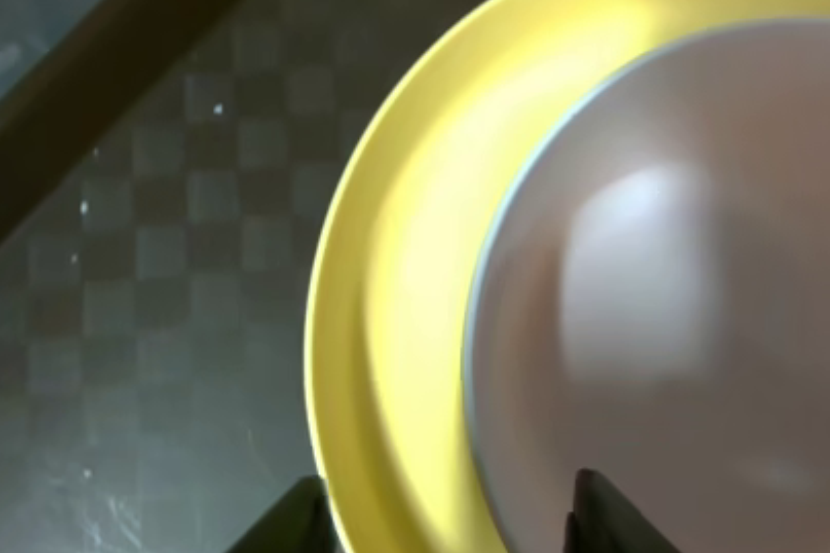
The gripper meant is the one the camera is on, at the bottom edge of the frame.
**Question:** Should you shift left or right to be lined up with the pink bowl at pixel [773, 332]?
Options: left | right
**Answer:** right

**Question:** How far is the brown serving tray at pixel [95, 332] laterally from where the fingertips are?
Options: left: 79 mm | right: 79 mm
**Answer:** left: 79 mm

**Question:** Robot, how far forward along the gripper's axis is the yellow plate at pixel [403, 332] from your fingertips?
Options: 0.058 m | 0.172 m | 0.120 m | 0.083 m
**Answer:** 0.058 m

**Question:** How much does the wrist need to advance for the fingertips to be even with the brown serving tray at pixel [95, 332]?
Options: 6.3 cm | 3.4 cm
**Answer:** 6.3 cm

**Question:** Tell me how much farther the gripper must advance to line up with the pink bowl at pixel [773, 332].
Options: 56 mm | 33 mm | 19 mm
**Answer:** 56 mm

